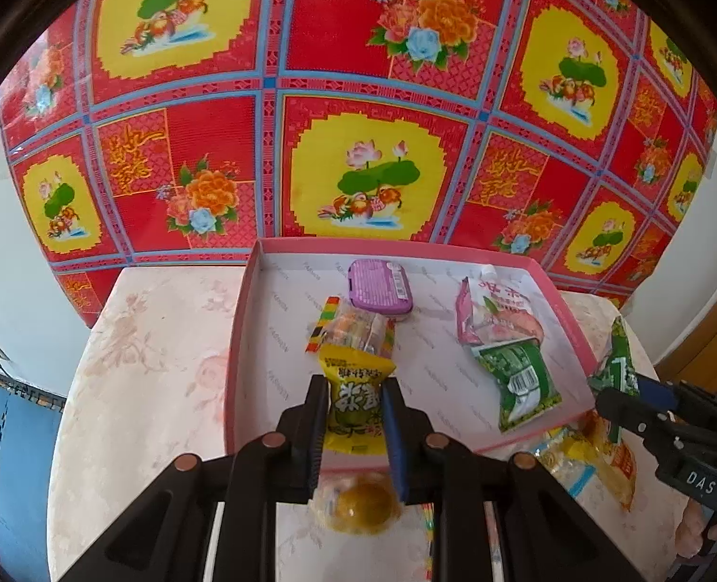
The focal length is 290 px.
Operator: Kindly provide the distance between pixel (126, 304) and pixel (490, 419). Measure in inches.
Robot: 11.9
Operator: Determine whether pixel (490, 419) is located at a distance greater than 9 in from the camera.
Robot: No.
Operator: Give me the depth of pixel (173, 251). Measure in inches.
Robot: 8.8
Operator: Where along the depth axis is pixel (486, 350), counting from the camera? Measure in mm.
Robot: 187
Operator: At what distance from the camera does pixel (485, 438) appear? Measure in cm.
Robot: 16.3
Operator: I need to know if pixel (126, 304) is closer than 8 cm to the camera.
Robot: No.
